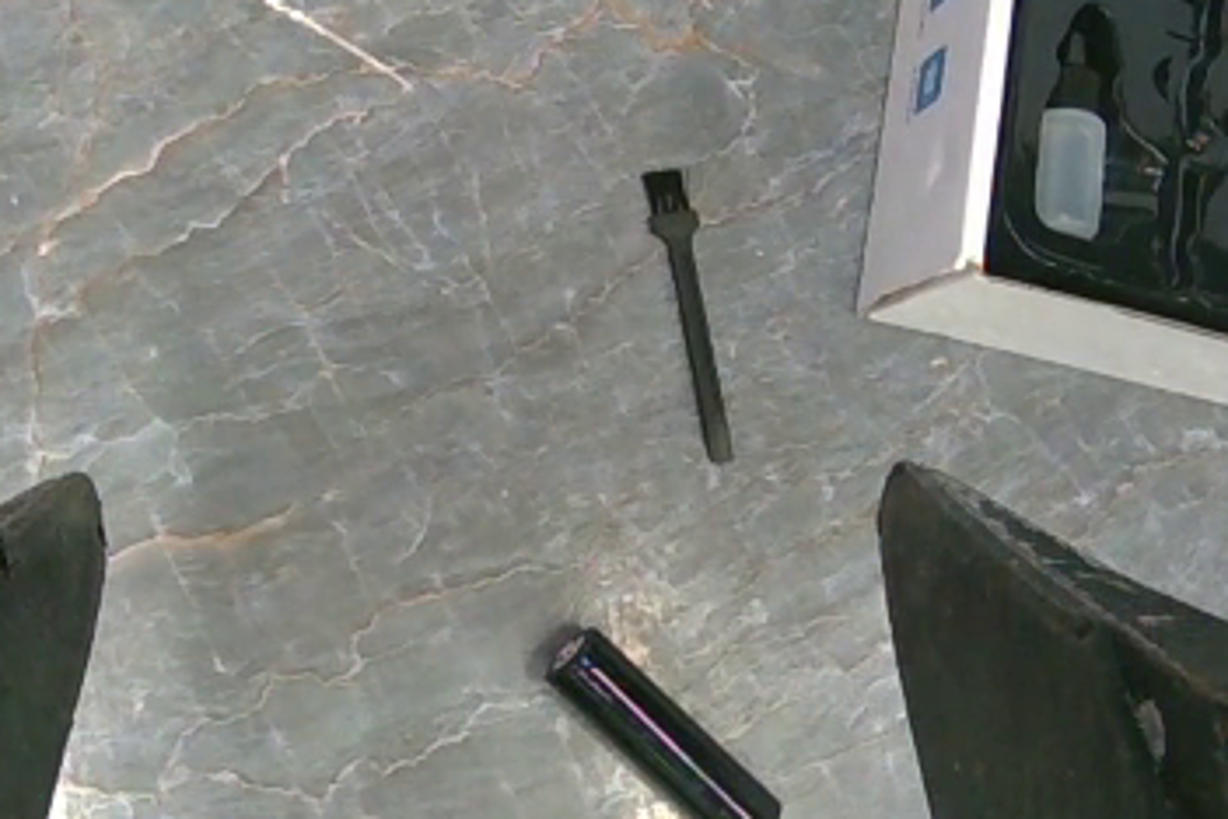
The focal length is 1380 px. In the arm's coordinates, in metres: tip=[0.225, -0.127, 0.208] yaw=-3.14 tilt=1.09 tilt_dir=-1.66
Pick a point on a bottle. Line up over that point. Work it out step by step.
Bottle: pixel (1072, 131)
Where the gripper would land: (353, 574)
Gap right in the image ≈ 0.172 m
Gap up in the image ≈ 0.108 m
Image right, in the arm's axes = (cos(yaw), sin(yaw)) = (cos(-3.14), sin(-3.14)) = (-1.000, -0.002)
Image up, in the arm's axes = (-sin(yaw), cos(yaw)) = (0.002, -1.000)
Move = gap right * image right + gap up * image up = 0.172 * (-1.000, -0.002) + 0.108 * (0.002, -1.000) = (-0.172, -0.108) m
Goal = tip + move = (0.225, -0.127) + (-0.172, -0.108) = (0.053, -0.235) m
Length of the move = sqrt((-0.172)^2 + (-0.108)^2) = 0.203 m
Lined up already (within 0.02 m)? 0.203 >= 0.02, so no
